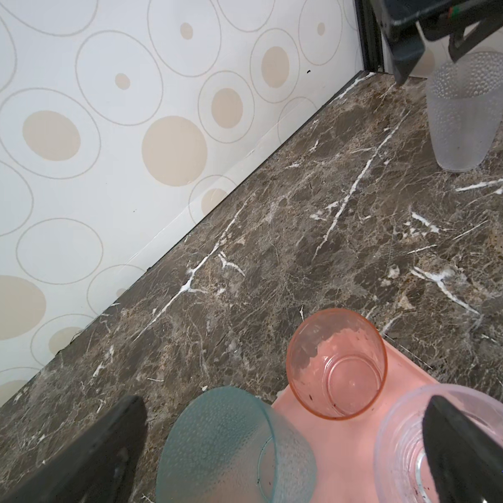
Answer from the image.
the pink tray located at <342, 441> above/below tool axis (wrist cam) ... down 15.6 cm
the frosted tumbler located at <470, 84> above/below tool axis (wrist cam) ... up 10.1 cm
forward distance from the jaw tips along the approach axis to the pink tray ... 8.6 cm
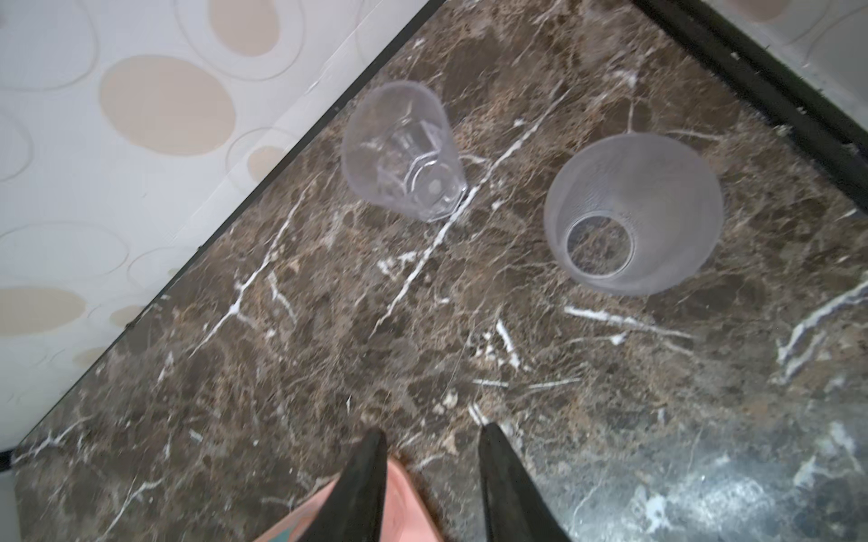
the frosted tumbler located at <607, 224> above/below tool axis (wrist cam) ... up 0.8 cm
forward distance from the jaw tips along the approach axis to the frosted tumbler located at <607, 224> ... 16.6 cm
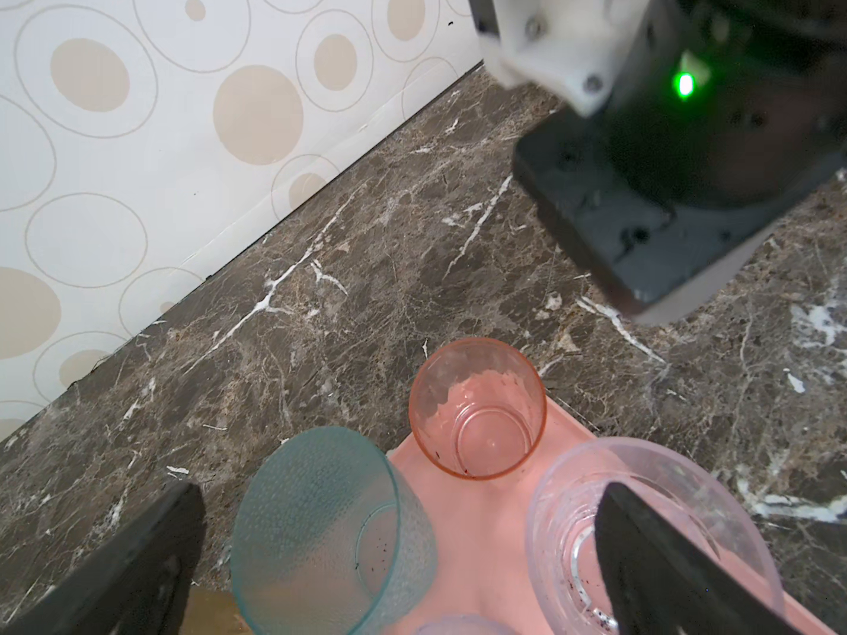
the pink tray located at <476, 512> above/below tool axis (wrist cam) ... down 15.0 cm
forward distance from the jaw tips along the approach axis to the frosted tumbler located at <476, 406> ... 15.7 cm
